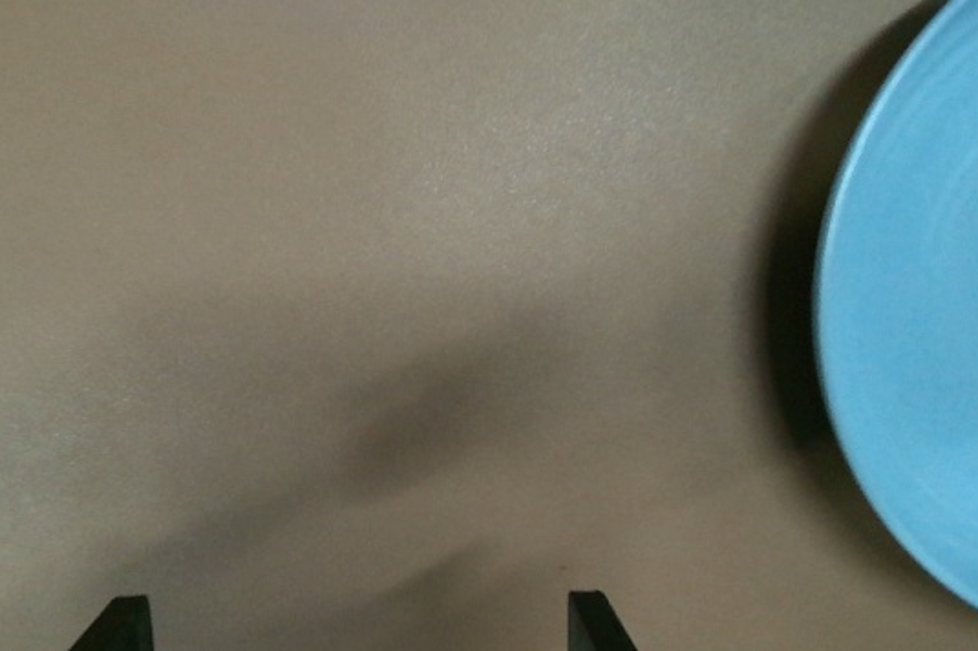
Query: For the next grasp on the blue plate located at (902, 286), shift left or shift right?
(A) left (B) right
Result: (B) right
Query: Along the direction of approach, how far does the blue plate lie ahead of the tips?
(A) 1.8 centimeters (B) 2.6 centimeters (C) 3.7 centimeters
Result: (C) 3.7 centimeters
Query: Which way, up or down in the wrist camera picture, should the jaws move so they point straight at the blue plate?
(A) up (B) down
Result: (A) up
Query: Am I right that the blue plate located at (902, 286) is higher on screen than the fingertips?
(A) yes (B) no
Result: (A) yes
